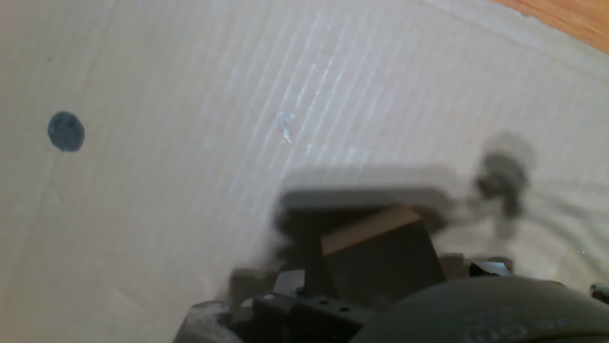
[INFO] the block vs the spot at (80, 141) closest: The block.
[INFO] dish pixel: Dish not visible.
